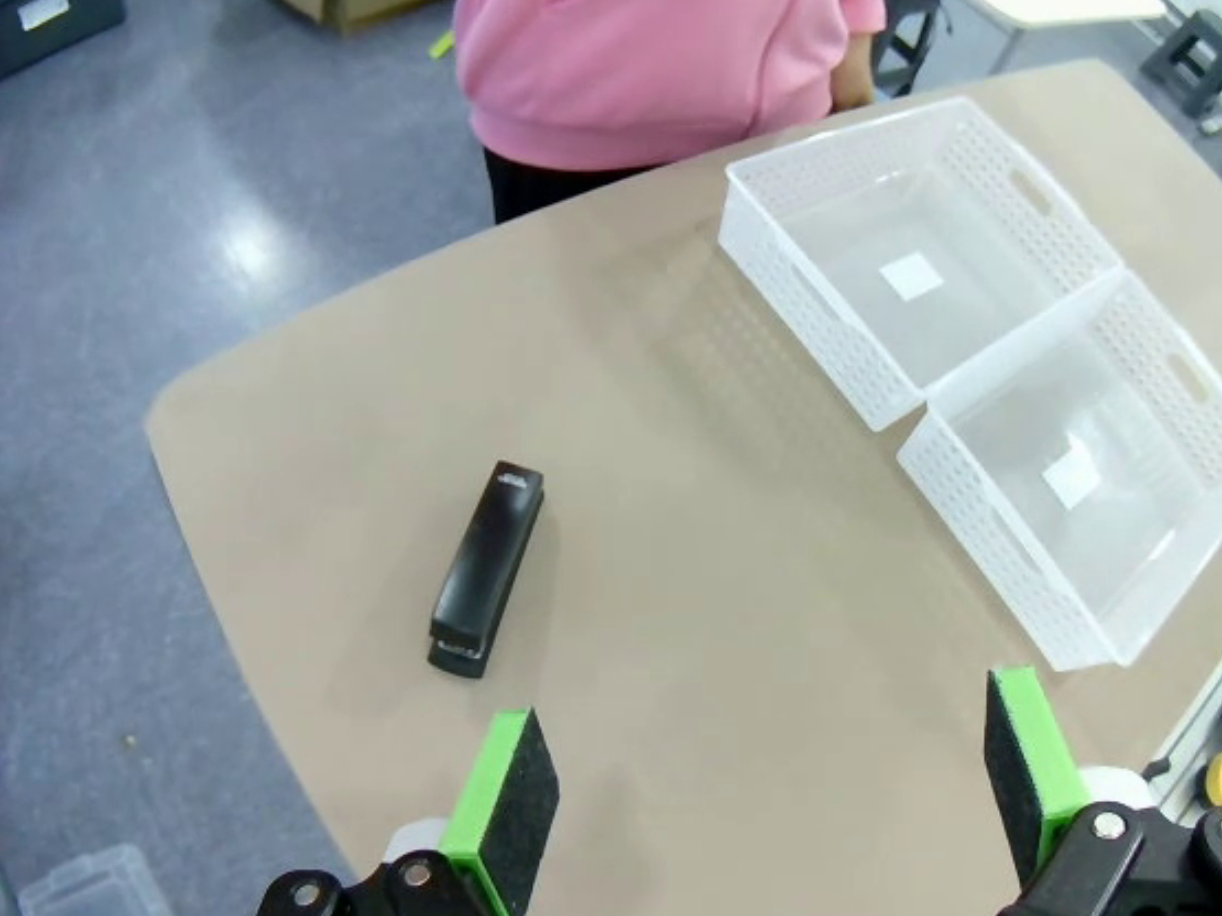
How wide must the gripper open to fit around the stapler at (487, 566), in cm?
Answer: 3.2 centimetres
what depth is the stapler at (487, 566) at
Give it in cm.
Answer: 40.2 centimetres
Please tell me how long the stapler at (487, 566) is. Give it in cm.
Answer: 12.2 centimetres
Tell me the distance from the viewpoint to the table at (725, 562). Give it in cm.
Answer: 49.2 centimetres
